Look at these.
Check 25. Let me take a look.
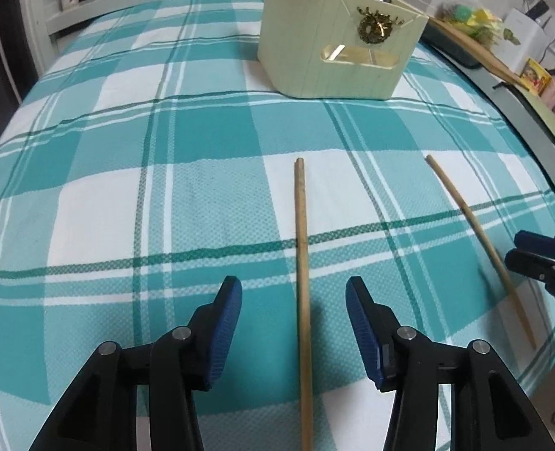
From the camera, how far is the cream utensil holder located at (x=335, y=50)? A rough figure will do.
20cm
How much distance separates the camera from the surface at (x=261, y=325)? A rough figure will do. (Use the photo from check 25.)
14cm
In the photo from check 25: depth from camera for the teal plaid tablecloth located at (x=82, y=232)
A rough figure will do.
15cm
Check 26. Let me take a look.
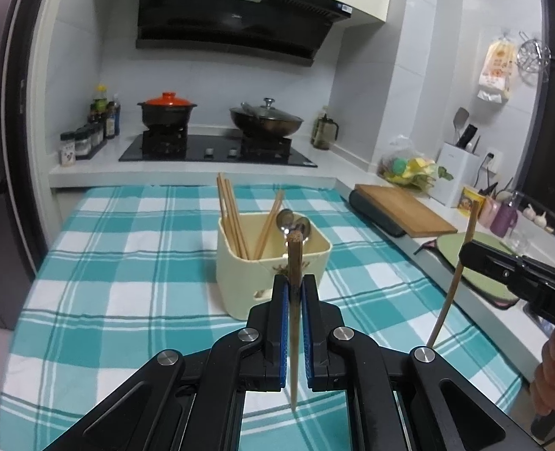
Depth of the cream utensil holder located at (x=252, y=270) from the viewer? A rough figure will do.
34cm
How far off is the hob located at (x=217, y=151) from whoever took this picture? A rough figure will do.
96cm
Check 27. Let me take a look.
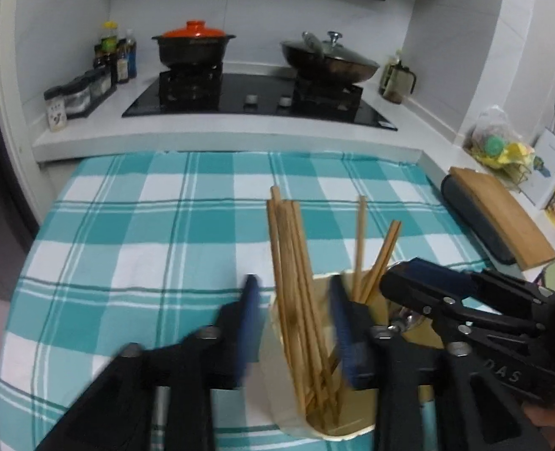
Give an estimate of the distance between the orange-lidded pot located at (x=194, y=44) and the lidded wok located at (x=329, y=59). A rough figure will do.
36cm
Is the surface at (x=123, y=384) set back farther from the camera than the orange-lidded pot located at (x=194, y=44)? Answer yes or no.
No
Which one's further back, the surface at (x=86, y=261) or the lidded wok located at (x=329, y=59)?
The lidded wok located at (x=329, y=59)
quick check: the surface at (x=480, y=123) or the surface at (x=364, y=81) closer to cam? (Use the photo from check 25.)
The surface at (x=364, y=81)
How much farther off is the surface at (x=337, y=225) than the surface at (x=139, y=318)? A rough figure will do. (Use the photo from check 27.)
16cm
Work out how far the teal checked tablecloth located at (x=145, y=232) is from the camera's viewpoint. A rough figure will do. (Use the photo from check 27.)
36cm
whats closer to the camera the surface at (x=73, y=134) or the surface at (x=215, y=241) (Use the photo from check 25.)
The surface at (x=215, y=241)
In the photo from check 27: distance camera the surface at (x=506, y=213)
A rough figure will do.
42cm
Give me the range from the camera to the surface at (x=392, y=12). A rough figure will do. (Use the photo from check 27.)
75cm
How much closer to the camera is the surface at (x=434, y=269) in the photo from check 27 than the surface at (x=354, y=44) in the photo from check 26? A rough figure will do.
93cm
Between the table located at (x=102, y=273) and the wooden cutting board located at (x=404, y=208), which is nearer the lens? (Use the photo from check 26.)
The table
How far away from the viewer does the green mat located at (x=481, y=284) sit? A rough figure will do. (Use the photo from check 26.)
42cm
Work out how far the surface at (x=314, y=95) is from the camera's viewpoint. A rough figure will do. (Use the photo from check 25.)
25cm
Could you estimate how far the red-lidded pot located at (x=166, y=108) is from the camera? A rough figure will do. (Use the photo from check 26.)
83cm
